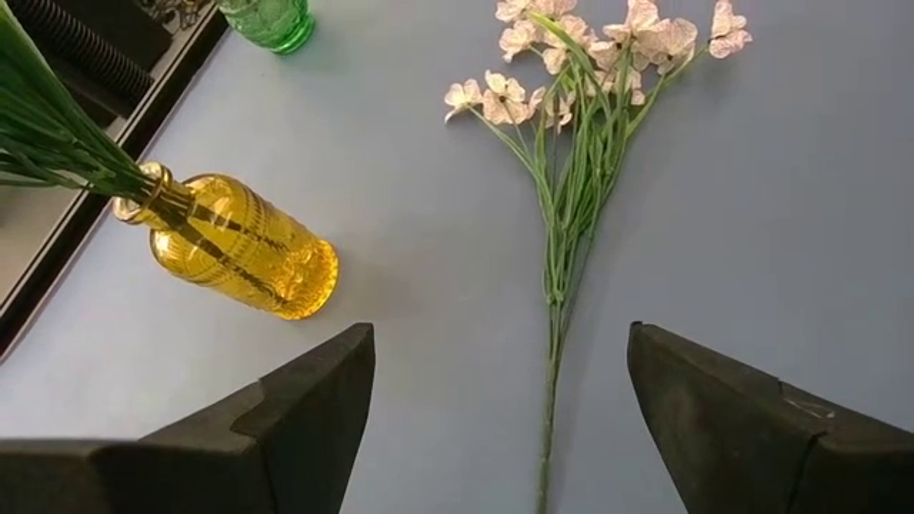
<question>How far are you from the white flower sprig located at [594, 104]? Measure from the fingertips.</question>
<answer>21.0 centimetres.</answer>
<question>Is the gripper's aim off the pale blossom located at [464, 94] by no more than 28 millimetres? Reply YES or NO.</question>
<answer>NO.</answer>
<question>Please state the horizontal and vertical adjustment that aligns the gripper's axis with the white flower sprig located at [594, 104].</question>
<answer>6.8 centimetres to the right, then 4.9 centimetres up.</answer>
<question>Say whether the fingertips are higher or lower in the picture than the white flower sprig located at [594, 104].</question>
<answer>Lower.</answer>
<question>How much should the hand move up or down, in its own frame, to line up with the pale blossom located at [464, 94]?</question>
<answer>5.4 centimetres up.</answer>
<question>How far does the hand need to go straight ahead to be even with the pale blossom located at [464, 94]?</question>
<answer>24.8 centimetres.</answer>
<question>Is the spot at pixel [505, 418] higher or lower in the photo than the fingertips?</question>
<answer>Lower.</answer>
